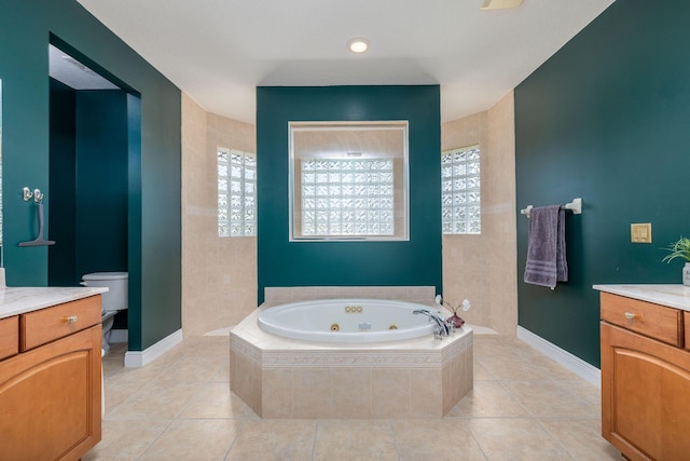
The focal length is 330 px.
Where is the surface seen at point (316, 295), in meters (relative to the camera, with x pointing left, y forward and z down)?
(0.27, 3.14, 0.62)

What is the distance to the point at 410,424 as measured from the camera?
181 cm

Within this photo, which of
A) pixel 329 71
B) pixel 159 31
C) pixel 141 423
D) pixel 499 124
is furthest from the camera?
pixel 499 124

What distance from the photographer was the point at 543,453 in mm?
1580

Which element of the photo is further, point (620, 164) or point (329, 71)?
point (329, 71)

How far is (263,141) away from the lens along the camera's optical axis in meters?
3.22

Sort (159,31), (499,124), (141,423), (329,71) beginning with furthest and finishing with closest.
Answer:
(499,124), (329,71), (159,31), (141,423)

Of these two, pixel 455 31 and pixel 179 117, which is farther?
pixel 179 117

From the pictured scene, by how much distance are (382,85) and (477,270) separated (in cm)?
234

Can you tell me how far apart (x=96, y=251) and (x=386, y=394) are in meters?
3.01

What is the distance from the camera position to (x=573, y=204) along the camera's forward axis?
8.06ft

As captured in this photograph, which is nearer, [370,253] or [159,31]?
[159,31]

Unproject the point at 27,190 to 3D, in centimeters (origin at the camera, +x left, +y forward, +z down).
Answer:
(165, 171, -21)

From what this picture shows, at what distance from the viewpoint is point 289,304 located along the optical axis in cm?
280

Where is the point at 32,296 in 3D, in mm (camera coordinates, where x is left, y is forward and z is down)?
(1231, 1302, 259)

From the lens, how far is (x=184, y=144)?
11.2 feet

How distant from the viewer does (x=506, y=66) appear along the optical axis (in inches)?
113

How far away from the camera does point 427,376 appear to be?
1.86 m

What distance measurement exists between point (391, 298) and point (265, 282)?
1.22 meters

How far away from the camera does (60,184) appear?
3080 mm

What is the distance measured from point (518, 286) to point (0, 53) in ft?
13.4

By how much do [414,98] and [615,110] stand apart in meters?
1.60

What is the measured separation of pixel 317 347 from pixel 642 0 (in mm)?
2742
